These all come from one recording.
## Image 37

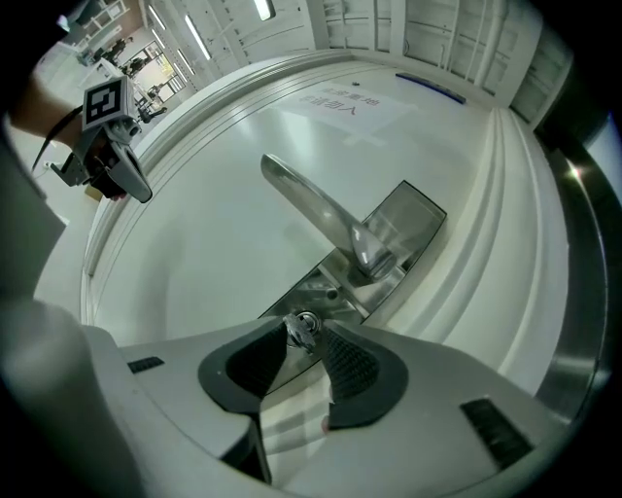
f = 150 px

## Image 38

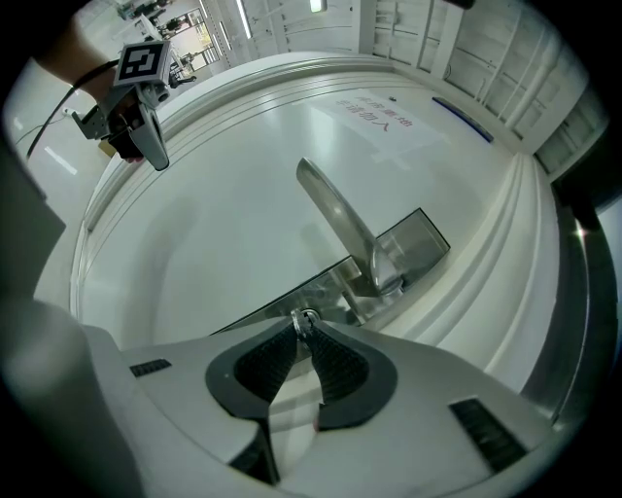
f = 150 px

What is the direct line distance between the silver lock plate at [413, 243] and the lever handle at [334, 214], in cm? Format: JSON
{"result_cm": 12.1}
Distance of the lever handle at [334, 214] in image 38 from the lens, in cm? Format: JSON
{"result_cm": 10.8}
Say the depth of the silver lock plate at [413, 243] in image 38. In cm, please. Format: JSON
{"result_cm": 15.9}
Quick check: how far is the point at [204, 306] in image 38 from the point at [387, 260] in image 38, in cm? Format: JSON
{"result_cm": 20.9}
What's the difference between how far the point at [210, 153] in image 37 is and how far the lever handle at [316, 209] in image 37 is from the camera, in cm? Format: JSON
{"result_cm": 17.6}
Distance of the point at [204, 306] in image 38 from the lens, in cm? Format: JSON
{"result_cm": 15.7}
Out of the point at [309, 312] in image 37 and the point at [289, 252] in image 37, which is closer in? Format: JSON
{"result": "point at [309, 312] in image 37"}
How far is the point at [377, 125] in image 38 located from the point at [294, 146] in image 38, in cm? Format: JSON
{"result_cm": 19.1}
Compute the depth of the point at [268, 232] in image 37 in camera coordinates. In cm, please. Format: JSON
{"result_cm": 17.2}
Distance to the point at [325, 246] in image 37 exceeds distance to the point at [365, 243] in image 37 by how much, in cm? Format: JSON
{"result_cm": 7.5}
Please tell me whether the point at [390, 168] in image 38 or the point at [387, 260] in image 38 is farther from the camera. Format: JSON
{"result": "point at [390, 168] in image 38"}
